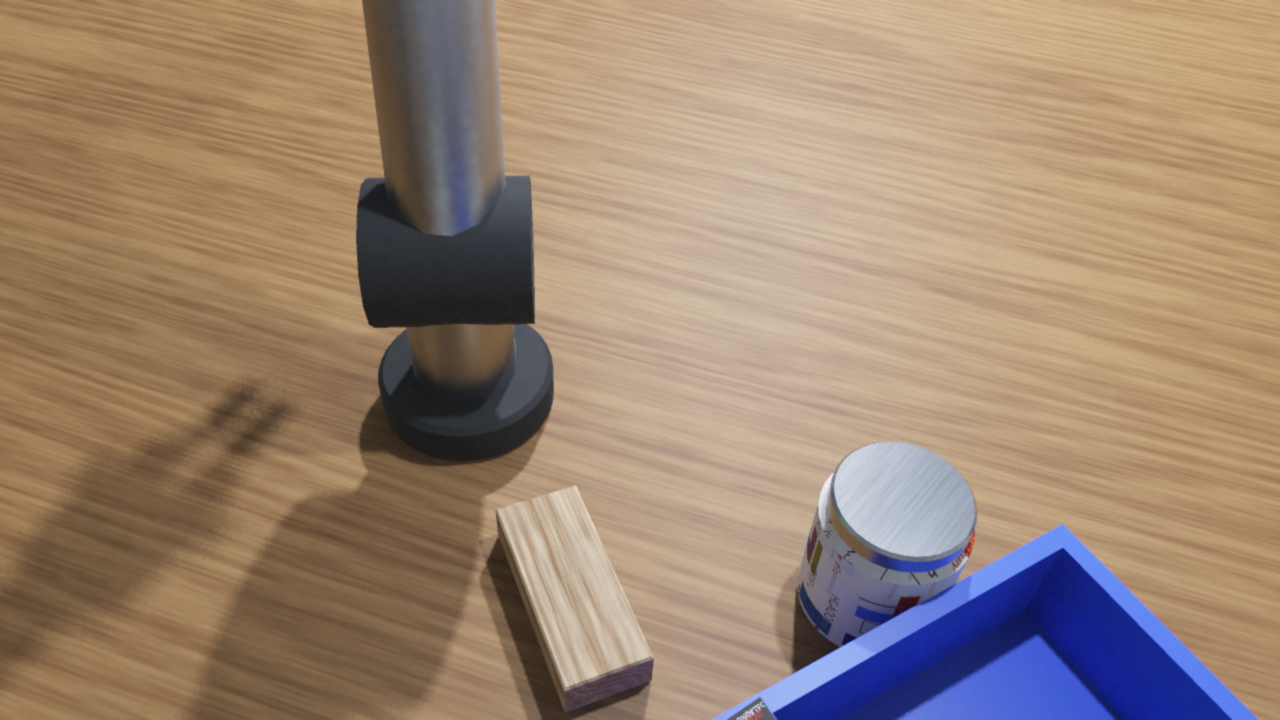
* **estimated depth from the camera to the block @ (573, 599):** 0.613 meters
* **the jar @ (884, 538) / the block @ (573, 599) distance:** 0.186 meters
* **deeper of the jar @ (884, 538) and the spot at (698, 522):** the spot at (698, 522)
